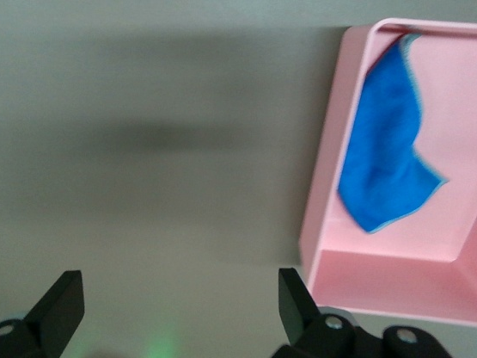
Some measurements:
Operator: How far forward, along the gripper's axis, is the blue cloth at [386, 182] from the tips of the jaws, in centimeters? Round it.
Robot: 24 centimeters.
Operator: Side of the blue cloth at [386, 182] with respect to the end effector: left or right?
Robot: Right.
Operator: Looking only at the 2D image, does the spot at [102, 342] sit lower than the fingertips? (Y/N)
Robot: Y.
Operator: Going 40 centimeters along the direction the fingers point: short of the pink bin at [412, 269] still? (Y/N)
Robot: N.
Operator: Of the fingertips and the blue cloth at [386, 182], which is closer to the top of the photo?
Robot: The blue cloth at [386, 182].
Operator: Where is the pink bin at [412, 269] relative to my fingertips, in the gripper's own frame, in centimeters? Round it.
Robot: 30 centimeters right, 13 centimeters down and 27 centimeters forward.
